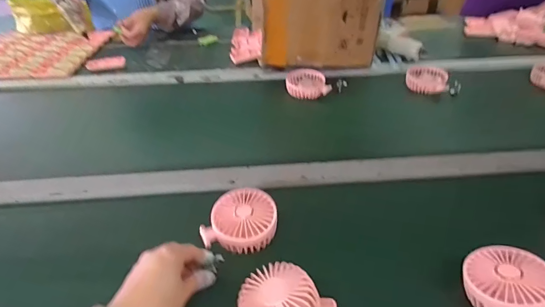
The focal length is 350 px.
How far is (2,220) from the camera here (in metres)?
0.52

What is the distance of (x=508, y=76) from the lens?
3.276 feet

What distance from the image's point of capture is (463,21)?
3.648 feet

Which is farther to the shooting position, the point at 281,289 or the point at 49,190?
the point at 49,190

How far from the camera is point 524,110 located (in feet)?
2.91

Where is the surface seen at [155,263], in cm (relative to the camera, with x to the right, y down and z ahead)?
(-12.4, 11.7, 37.7)

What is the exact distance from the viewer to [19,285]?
0.47 m

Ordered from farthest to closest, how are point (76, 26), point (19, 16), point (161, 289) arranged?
point (19, 16)
point (76, 26)
point (161, 289)

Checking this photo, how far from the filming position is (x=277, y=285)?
388mm

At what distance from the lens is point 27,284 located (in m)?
0.48

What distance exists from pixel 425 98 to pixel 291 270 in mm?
567

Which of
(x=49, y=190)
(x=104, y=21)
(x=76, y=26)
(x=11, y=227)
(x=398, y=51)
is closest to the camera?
(x=11, y=227)

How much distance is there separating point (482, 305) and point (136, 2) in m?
1.17

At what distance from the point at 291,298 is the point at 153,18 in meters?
0.92

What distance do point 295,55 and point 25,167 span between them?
0.84 meters

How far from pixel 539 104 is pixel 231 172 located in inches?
30.35

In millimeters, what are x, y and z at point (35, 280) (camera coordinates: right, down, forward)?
(-323, 172, 482)

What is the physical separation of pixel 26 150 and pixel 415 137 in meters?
1.05

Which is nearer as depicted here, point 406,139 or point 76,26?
point 406,139

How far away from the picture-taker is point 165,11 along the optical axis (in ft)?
3.42

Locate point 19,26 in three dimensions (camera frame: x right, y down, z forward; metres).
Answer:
(-1.059, -0.532, 1.481)

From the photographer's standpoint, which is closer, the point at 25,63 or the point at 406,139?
the point at 406,139

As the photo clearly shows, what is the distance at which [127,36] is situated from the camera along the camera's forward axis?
100.9cm
